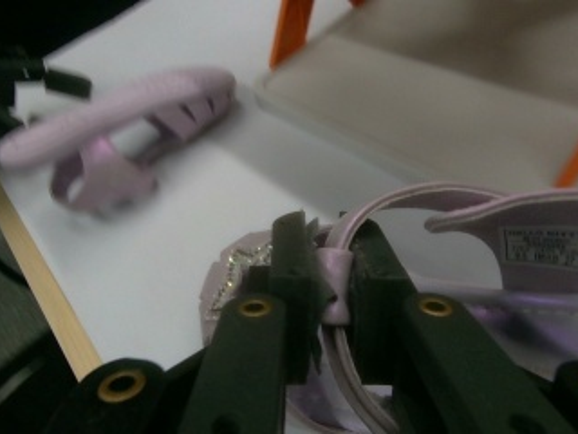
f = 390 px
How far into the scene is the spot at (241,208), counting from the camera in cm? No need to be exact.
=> about 26 centimetres
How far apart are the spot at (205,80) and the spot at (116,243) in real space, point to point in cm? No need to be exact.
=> about 14 centimetres
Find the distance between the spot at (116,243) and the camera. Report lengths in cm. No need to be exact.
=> about 27 centimetres
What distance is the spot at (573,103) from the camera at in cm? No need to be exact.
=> about 24 centimetres
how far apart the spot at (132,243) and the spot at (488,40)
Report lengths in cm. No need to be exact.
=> about 30 centimetres
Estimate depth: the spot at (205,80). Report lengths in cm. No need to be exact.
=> about 30 centimetres
